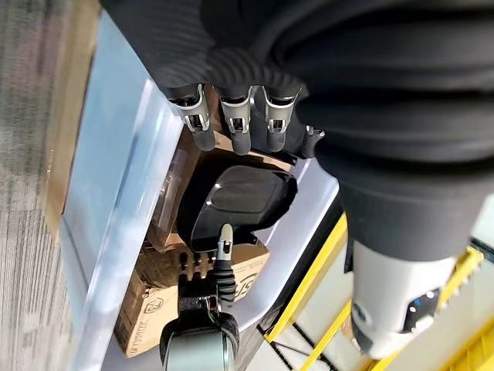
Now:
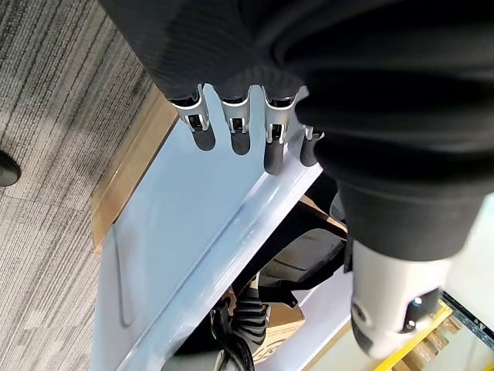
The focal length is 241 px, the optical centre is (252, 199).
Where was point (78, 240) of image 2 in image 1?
[43, 240]
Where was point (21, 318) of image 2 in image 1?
[17, 323]
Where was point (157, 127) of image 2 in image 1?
[73, 104]
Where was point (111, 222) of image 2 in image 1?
[61, 212]
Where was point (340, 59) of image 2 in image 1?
on the gripper
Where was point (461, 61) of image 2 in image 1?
on the gripper
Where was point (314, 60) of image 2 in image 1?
on the gripper
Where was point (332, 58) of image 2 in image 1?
on the gripper
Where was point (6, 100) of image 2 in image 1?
out of view
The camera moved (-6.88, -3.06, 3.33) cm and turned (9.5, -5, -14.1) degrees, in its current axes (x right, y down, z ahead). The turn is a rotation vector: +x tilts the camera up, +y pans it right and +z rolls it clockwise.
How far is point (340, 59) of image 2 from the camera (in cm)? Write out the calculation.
In image 1: it moves with the camera, so can't triangulate
Estimated depth ≈ 5.0 cm
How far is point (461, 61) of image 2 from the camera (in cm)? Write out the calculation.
In image 1: it moves with the camera, so can't triangulate
Estimated depth ≈ 3.9 cm
